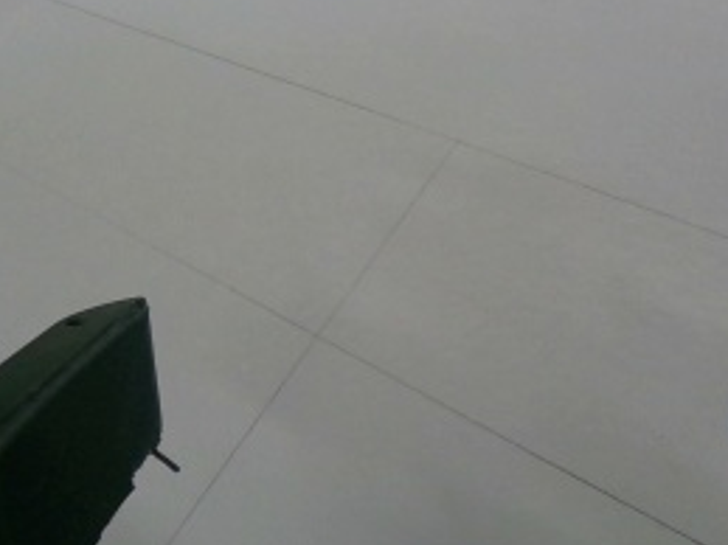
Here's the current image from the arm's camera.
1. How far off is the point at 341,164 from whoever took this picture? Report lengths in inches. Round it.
9 inches
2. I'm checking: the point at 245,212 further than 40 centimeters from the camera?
no
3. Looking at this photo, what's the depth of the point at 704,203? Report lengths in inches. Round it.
8 inches
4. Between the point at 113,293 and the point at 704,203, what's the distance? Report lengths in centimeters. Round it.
21 centimeters
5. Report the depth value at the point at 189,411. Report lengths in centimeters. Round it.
20 centimeters
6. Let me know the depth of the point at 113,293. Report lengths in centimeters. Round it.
23 centimeters
